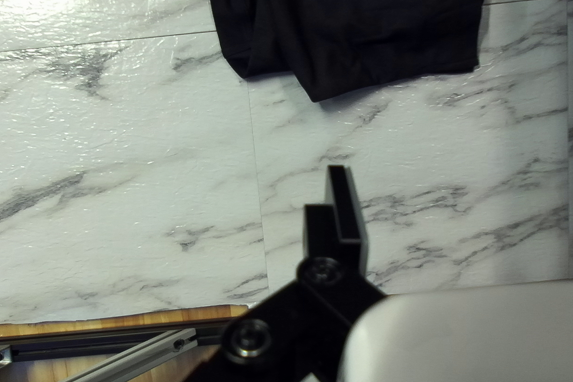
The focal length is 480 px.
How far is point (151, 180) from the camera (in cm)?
47.6
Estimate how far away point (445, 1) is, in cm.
44.5
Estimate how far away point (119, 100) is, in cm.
46.4
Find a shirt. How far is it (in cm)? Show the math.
Location: (368, 8)
Edge pixels: (212, 13), (481, 13)
Size in the image = 481 − 212 = 269 px
True size ≈ 24.8 cm
Depth = focal length × true size ÷ size in the image = 480 × 24.8 ÷ 269 = 44.3 cm
